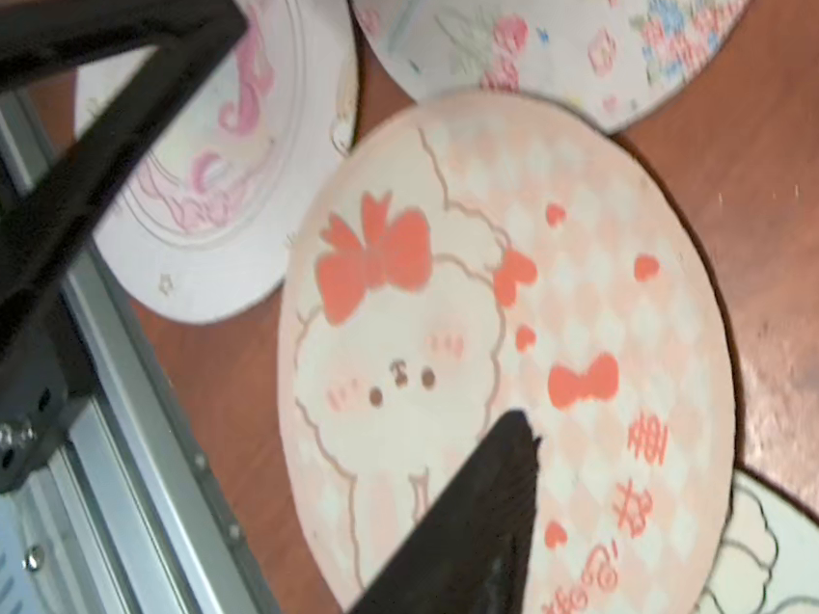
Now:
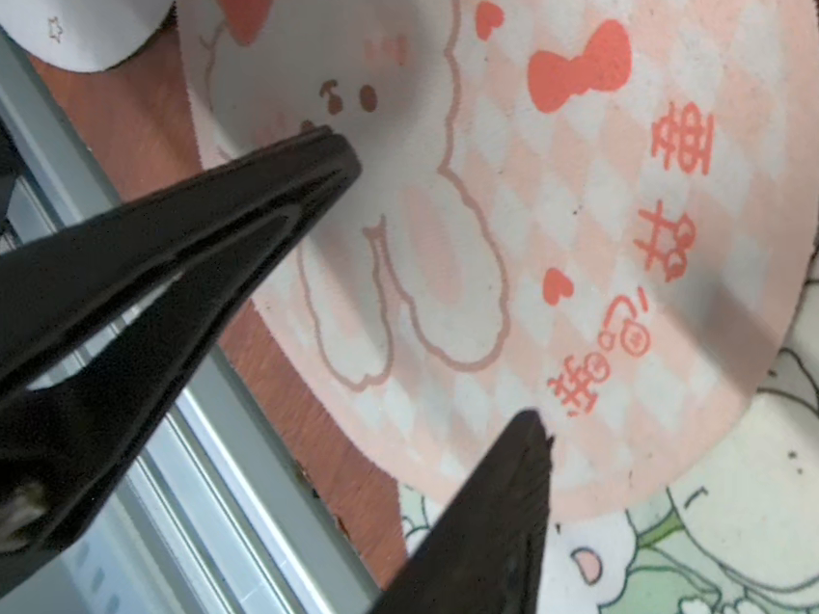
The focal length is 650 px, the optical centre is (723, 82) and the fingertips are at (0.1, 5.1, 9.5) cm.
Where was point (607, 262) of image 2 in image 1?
[592, 519]
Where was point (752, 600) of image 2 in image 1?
out of view
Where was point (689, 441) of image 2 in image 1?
out of view
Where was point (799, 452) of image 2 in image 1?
out of view
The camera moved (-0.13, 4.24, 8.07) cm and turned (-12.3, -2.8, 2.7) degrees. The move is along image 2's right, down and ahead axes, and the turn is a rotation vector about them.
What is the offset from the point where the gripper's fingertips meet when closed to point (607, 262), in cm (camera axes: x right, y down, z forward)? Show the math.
In image 1: (592, 519)
Lens distortion: small, but non-square pixels can throw off triangulation
Depth: about 12.7 cm
Right of the camera: about -2.3 cm
Down from the camera: about 3.3 cm
From the fingertips = (right, down, depth) - fingertips = (-2.3, 3.3, 12.7) - (0.1, 5.1, 9.5) = (-2.4, -1.8, 3.2) cm
If I closed now, would that point be between the fingertips? no
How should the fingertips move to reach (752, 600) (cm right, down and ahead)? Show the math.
In image 1: out of view, so can't triangulate
Depth: about 12.5 cm
Right of the camera: about 0.6 cm
Down from the camera: about 9.3 cm
From the fingertips = (right, down, depth) - fingertips = (0.6, 9.3, 12.5) - (0.1, 5.1, 9.5) = (0.5, 4.2, 3.0) cm
If I closed now, would that point be between the fingertips? no
